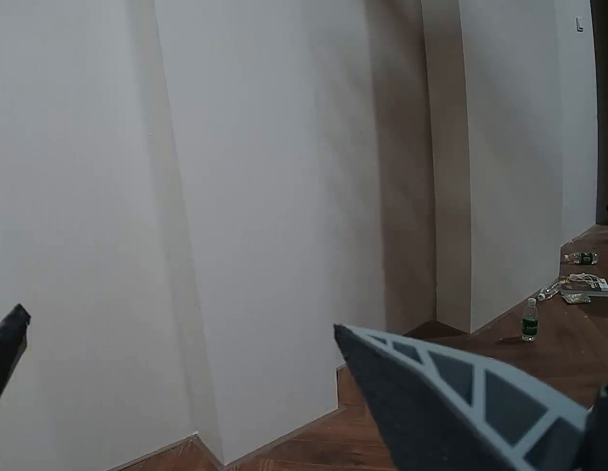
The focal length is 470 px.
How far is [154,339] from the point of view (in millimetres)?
1504

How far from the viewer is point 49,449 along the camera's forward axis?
4.411 feet

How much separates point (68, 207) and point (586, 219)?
3.48m

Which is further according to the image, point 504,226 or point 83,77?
point 504,226

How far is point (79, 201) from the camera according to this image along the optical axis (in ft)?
4.14

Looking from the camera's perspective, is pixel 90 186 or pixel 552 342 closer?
pixel 90 186

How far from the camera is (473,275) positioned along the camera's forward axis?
2.21m

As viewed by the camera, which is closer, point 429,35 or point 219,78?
point 219,78

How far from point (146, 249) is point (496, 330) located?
167.7cm

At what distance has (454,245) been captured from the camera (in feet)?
7.31

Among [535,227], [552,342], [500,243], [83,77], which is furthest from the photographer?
[535,227]

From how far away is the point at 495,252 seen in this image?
230.2 cm

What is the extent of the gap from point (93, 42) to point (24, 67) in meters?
0.21

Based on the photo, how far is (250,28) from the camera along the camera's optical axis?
1.30 metres

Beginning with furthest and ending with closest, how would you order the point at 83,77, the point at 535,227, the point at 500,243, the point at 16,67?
the point at 535,227
the point at 500,243
the point at 83,77
the point at 16,67

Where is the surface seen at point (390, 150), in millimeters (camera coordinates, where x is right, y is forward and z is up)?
(372, 2036, 355)

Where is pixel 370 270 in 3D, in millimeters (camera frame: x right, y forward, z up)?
(290, 2090, -153)

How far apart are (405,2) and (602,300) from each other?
1.76m

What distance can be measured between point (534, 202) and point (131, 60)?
6.772ft

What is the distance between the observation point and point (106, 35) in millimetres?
1218

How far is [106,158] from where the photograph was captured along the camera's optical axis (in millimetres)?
1291

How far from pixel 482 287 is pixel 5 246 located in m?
2.00

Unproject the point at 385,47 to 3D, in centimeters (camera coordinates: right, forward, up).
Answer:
(34.8, 192.1, 76.0)
